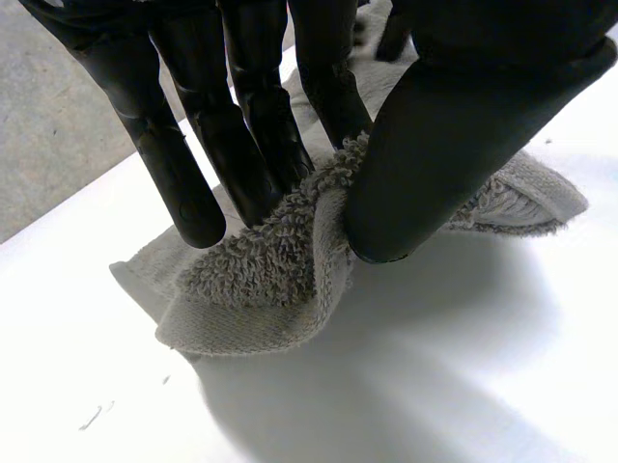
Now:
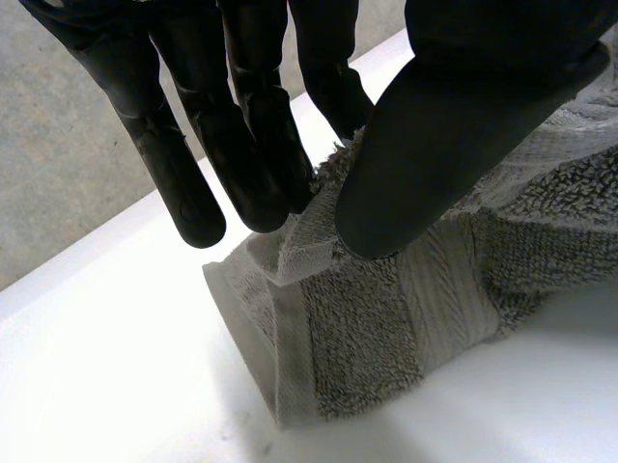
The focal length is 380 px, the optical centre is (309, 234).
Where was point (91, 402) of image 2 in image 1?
[29, 365]
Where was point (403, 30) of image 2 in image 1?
hidden
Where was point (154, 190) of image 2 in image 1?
[99, 177]
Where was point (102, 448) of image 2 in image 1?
[37, 397]
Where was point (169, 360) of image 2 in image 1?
[97, 324]
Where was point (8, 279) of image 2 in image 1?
out of view
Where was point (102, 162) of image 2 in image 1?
[43, 151]
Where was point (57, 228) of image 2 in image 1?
[0, 217]
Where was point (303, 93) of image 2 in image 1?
hidden
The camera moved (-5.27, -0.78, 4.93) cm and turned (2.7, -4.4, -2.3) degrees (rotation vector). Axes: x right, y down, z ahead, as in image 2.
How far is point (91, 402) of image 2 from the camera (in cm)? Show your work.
Match in image 1: (29, 365)
Lens distortion: small
Without the rotation = (29, 365) rotated by (-2.7, 4.4, 2.3) degrees = (63, 367)
Parallax in y = 367 − 402 = -35 px
Pixels from centre = 367 − 234 = 133 px
Depth = (focal length × move down − pixels from centre × move ahead) / parallax = (380 × (-0.78) − 133 × 4.93) / (-35) = (-296.4 − 655.69) / (-35) = -952.09 / (-35) = 27.2 cm
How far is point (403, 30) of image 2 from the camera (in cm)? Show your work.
Match in image 1: hidden, so can't triangulate
Depth ≈ 84.8 cm
